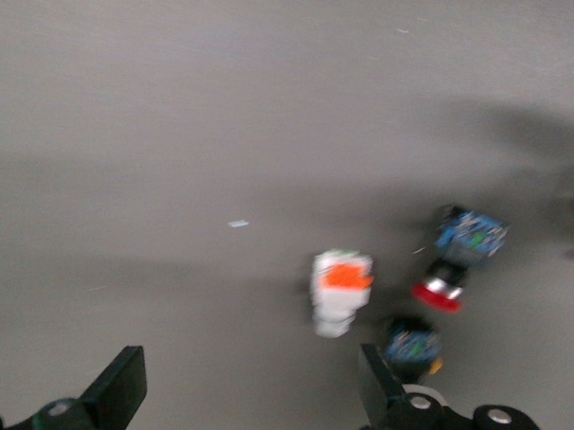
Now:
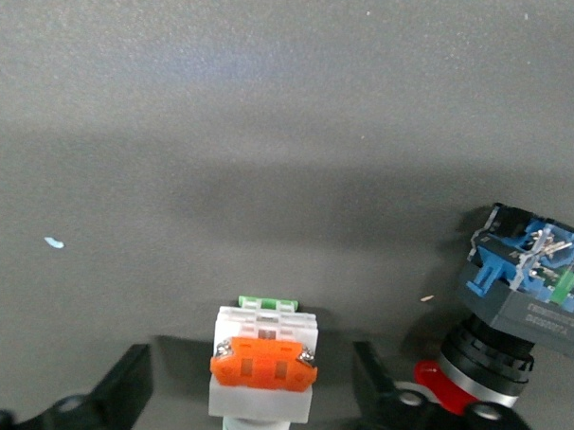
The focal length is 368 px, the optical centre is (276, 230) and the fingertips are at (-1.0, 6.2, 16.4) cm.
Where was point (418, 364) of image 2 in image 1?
[413, 284]
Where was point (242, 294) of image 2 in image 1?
[331, 247]
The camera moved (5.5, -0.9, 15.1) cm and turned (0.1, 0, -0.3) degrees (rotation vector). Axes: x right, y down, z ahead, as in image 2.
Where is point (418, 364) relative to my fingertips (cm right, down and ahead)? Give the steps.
In image 1: (413, 284)
Lens distortion: small
Without the rotation = (413, 284) rotated by (-0.1, 0, 0.3) degrees = (413, 285)
Shift in y = 285 - 364 = -79 px
Pixels from centre = 285 - 230 = 55 px
Depth = (focal length · move down - pixels from centre · move ahead) / shift = (368 · (-0.9) - 55 · 15.1) / (-79) = (-331.2 - 830.5) / (-79) = -1161.7 / (-79) = 14.7 cm
Right of the camera = (x - centre x) · depth / focal length = (418 - 276) · 14.7 / 368 = 5.7 cm
Down from the camera = (y - centre y) · depth / focal length = (364 - 230) · 14.7 / 368 = 5.4 cm
Offset = (right, down, depth) - fingertips = (5.7, 5.4, 14.7) - (-1.0, 6.2, 16.4) = (6.7, -0.8, -1.7) cm
Would closing now pinch that exact spot? no
